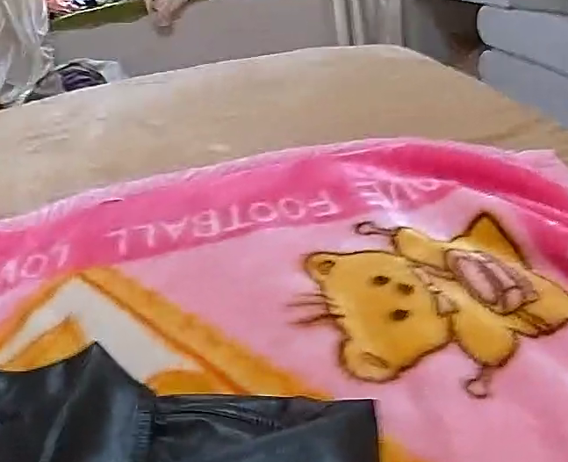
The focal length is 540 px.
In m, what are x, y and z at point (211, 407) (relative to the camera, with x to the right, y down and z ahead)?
(-0.041, 0.101, 0.295)

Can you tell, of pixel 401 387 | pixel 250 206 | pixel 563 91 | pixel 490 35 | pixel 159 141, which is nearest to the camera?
pixel 401 387

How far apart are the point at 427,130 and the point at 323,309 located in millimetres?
480

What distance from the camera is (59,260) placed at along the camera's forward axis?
51.5 cm

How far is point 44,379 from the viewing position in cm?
33.7

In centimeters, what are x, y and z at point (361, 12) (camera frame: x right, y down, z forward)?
(40.5, -108.6, 249.1)

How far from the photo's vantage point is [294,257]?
1.498 feet

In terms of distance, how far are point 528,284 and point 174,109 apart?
83.1cm

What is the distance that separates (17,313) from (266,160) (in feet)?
1.139

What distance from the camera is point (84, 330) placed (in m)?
0.402

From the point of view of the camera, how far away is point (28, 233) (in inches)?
23.27

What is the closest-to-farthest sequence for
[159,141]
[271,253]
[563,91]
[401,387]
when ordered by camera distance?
1. [401,387]
2. [271,253]
3. [159,141]
4. [563,91]

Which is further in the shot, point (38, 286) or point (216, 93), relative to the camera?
point (216, 93)

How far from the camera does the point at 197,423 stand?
0.284 meters

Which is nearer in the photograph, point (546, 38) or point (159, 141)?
point (159, 141)

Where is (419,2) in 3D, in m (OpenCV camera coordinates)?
(0.732, -1.226, 2.602)

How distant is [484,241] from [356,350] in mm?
185

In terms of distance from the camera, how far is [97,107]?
123.5 cm

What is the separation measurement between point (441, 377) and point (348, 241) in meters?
0.183

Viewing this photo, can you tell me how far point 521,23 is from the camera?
5.818 feet

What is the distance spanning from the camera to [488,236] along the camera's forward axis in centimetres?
46.0

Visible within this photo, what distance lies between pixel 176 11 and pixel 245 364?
8.287 feet

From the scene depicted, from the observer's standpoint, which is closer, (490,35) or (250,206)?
(250,206)
